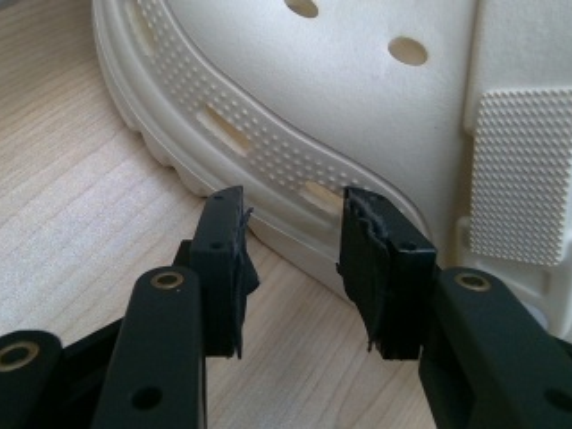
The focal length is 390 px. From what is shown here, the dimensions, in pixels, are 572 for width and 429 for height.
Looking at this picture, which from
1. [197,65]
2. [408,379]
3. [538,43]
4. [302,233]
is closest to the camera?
[538,43]

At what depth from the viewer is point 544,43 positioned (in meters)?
0.076

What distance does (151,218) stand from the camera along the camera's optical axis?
0.129m

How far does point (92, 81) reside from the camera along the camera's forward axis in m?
0.134

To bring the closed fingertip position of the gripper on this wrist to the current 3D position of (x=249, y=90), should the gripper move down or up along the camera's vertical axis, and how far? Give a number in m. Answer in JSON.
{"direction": "up", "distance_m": 0.034}

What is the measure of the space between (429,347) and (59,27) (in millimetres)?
155

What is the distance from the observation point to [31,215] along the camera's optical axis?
116mm

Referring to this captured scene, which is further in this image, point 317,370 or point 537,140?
point 317,370

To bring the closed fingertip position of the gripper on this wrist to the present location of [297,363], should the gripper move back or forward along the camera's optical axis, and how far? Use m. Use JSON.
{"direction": "forward", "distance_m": 0.023}

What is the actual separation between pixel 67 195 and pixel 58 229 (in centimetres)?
1.2

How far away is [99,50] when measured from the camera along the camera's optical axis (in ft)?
0.403

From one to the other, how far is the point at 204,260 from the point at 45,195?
0.258 ft

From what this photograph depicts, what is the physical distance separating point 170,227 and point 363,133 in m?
0.072

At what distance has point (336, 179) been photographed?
0.106 meters

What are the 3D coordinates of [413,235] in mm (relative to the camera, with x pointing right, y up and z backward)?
(25, -4, -77)

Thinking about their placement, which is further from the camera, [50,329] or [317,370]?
[317,370]

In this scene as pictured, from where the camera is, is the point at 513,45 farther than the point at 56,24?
No

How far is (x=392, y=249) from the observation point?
7.4 cm

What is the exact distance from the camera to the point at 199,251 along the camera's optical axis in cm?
7.2

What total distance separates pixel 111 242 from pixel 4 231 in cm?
3.1

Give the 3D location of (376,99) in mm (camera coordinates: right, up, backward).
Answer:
(21, 27, -94)

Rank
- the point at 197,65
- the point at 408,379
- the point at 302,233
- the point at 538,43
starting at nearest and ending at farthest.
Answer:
1. the point at 538,43
2. the point at 197,65
3. the point at 302,233
4. the point at 408,379

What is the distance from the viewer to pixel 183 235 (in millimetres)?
132

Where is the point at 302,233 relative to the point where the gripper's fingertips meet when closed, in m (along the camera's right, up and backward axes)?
(0.004, -0.004, -0.012)

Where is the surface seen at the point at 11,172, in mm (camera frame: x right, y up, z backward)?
(-88, 13, -117)

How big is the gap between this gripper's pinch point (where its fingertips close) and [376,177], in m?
0.027
